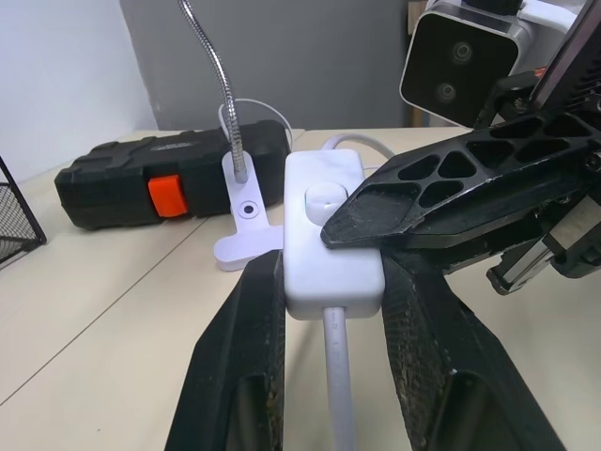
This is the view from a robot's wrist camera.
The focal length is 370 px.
Prompt: The switch at x=324, y=199 or the point at x=104, y=330, which one's closer?
Response: The switch at x=324, y=199.

Prompt: The point at x=531, y=193 is how far from the camera? A rough figure will do.
Response: 9cm.

Prompt: depth of the point at x=386, y=290
A rough figure will do.
Response: 9cm.

Prompt: Do you think the point at x=118, y=203 or the point at x=296, y=316 is closer to the camera?
Response: The point at x=296, y=316.

Prompt: Can you tell me whether the point at x=77, y=202 or the point at x=324, y=216 is closer to the camera?
Response: The point at x=324, y=216.

